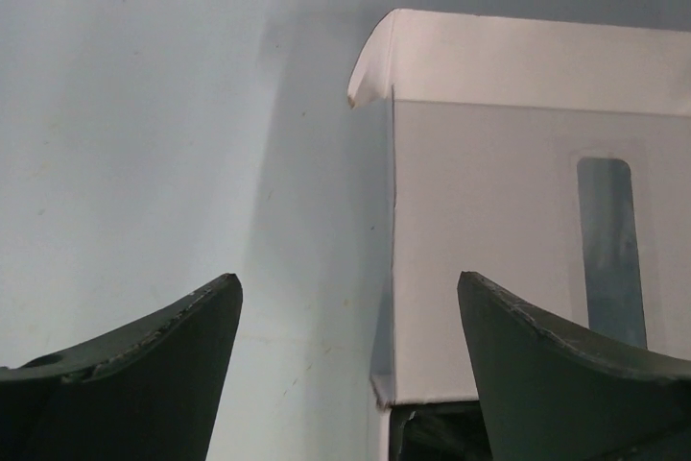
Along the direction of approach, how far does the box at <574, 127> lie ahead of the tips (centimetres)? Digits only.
18.6
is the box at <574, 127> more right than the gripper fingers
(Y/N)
Y.
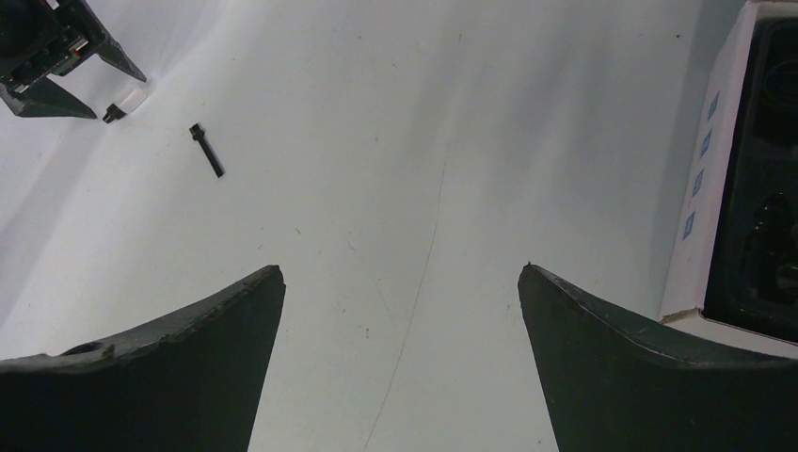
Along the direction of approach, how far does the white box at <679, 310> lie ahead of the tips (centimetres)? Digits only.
2.4
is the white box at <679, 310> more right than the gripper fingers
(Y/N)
Y.
